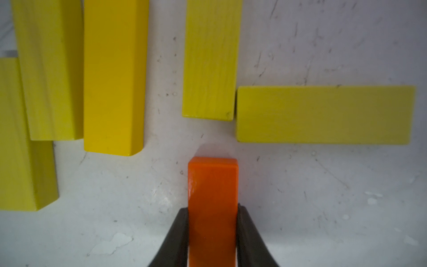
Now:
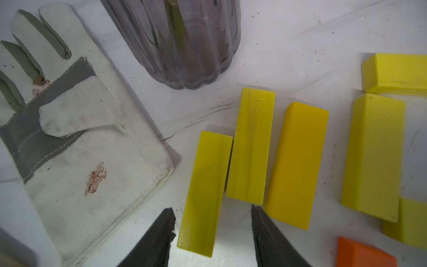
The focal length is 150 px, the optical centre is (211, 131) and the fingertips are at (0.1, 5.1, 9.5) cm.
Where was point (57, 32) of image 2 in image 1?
out of view
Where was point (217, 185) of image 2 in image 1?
[15, 127]
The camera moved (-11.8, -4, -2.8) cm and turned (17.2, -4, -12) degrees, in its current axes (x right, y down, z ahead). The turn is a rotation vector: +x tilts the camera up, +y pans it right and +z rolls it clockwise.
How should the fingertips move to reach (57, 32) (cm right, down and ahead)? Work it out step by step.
In image 1: out of view, so can't triangulate
Estimated depth ~ 18.3 cm
Right of the camera ~ -18.8 cm
Down from the camera ~ -11.4 cm
From the fingertips = (right, down, depth) - fingertips = (-18.8, -11.4, 18.3) - (0.1, 5.1, 9.5) = (-18.9, -16.5, 8.8) cm
Is that point where the fingertips would close? no
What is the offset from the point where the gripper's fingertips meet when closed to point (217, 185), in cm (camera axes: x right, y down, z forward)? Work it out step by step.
In image 1: (15, 127)
Lens distortion: small
Corrected for the turn = (15, 127) rotated by (-17.2, 4, 12) degrees = (41, 134)
Shift in x = 41 - 217 = -176 px
Pixels from centre = 41 - 211 = -170 px
Depth = (focal length * move right - pixels from centre * move ahead) / shift = (150 * (-11.8) - (-170) * (-2.8)) / (-176) = (-1770 - 476) / (-176) = -2246 / (-176) = 12.8 cm
Right of the camera ~ 0.5 cm
Down from the camera ~ 4.3 cm
From the fingertips = (right, down, depth) - fingertips = (0.5, 4.3, 12.8) - (0.1, 5.1, 9.5) = (0.4, -0.8, 3.3) cm
Is that point where the fingertips would close? no
